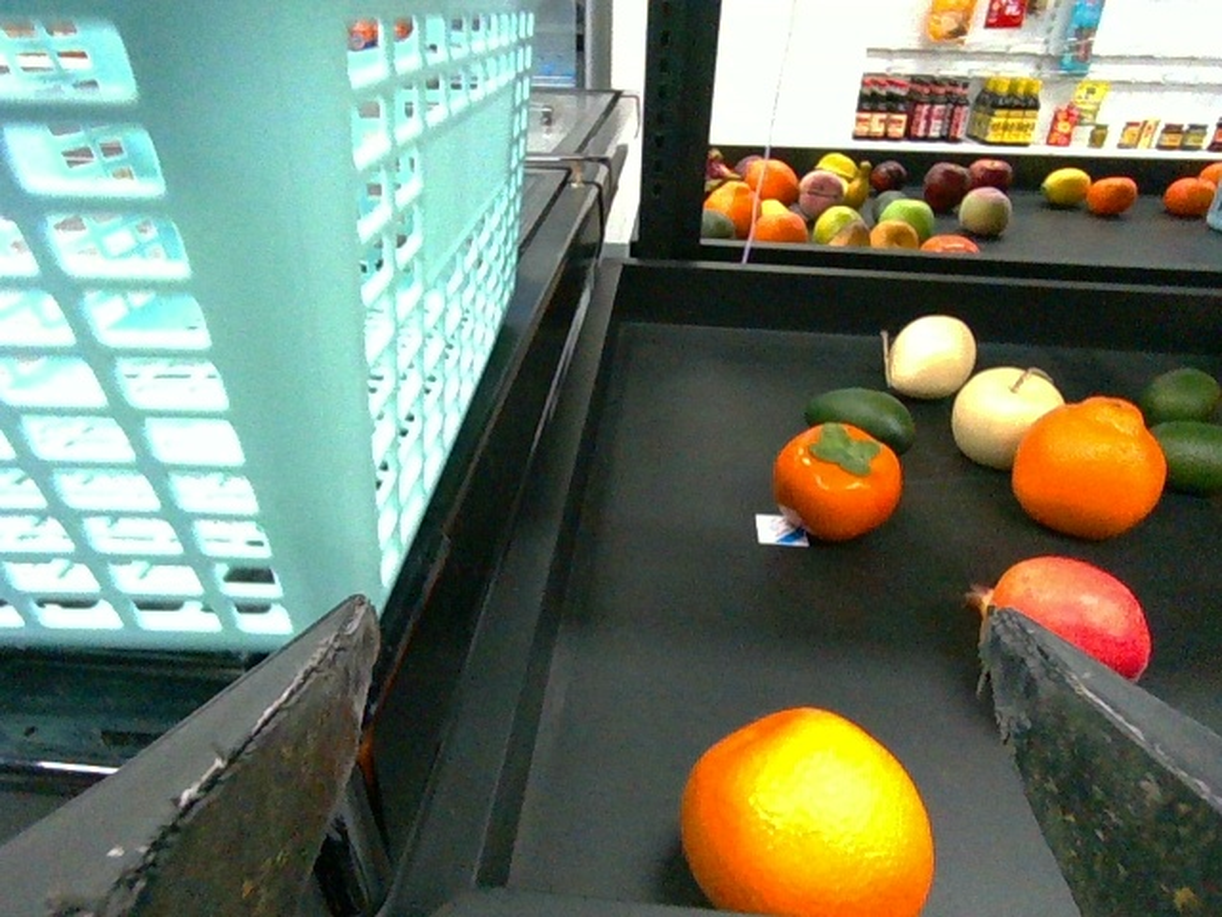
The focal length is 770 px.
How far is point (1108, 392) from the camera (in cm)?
78.2
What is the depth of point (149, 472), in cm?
18.7
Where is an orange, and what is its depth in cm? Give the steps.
Pixel: (808, 812)
Opposite edges: (680, 811), (927, 811)
Span in pixels = 927 - 680 = 247 px
Real span: about 9.9 cm
Depth = focal length * real span / span in pixels = 770 * 9.9 / 247 = 30.9 cm
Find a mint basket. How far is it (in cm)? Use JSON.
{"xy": [230, 308], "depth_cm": 15.6}
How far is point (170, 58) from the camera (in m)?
0.126
